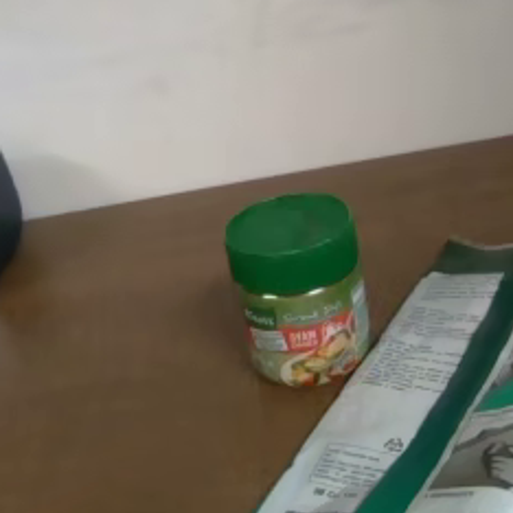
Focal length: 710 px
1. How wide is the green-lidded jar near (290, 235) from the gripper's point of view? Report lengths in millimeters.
About 60mm.
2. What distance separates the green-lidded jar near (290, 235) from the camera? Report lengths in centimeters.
About 34.7cm.
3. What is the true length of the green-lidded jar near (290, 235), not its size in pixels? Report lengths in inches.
About 3.9in.
